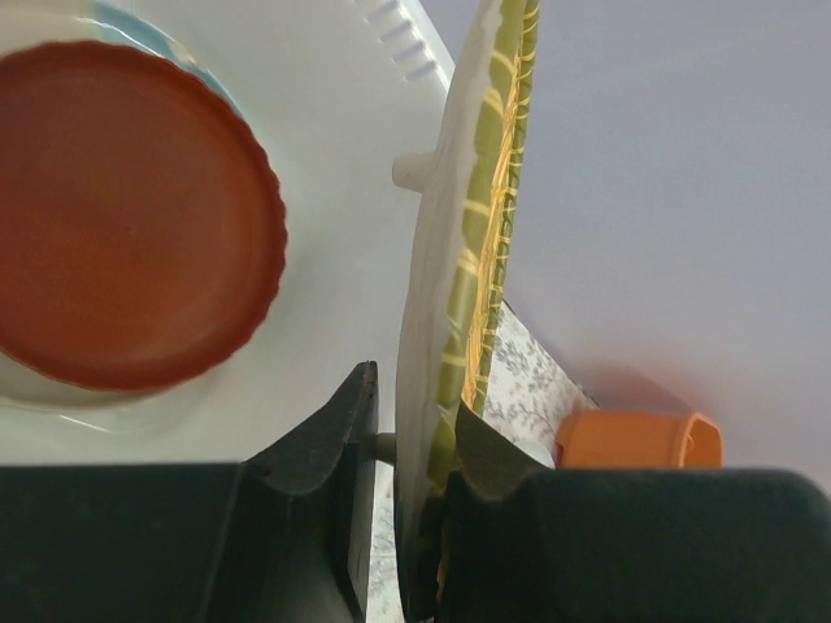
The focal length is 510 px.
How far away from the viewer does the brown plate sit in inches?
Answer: 10.7 inches.
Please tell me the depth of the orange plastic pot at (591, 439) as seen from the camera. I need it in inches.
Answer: 27.4 inches.
